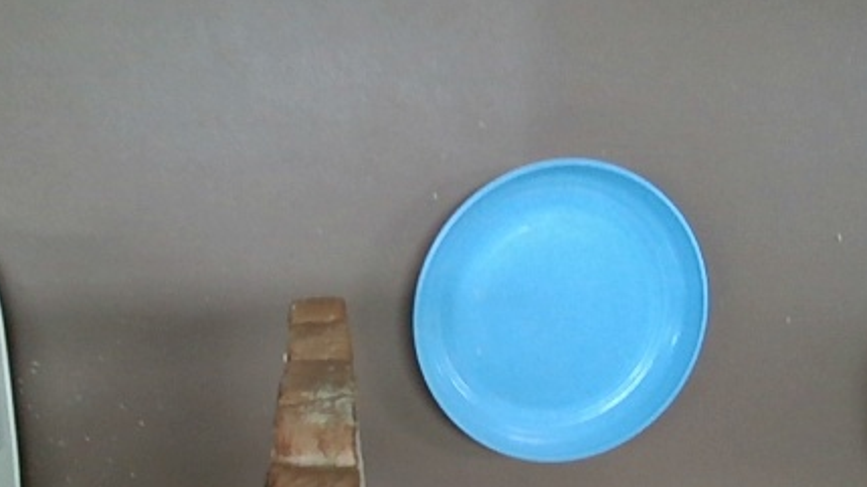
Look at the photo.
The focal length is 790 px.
To fit around the blue plate, the fingers should spread 196 millimetres.
The depth of the blue plate is 523 millimetres.
